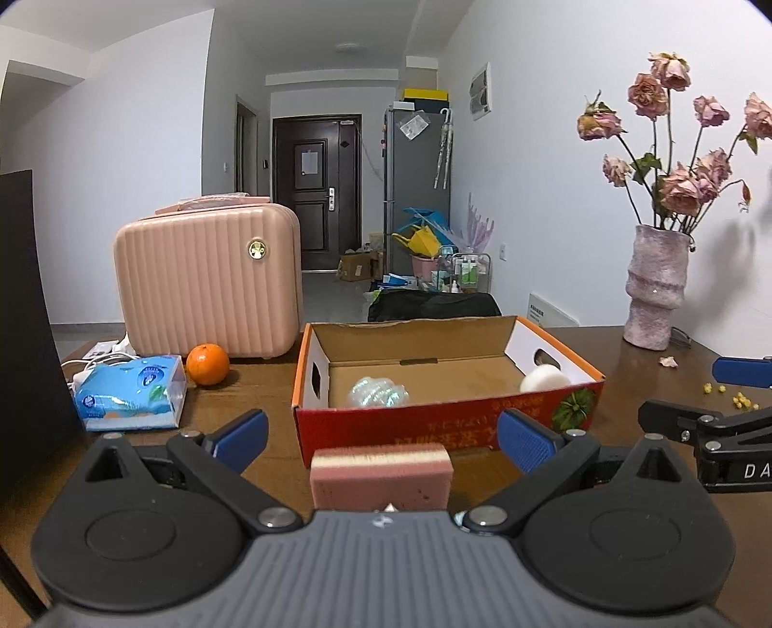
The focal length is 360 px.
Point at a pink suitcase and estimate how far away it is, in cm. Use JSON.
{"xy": [207, 280], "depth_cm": 47.4}
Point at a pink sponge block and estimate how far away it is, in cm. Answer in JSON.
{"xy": [381, 476], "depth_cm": 22.7}
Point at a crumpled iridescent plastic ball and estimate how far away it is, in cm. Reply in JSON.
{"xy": [379, 392], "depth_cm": 36.4}
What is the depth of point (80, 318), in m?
2.487
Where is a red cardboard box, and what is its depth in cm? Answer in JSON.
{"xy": [434, 427], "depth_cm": 31.6}
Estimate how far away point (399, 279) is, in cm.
296.3
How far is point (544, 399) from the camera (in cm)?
32.5
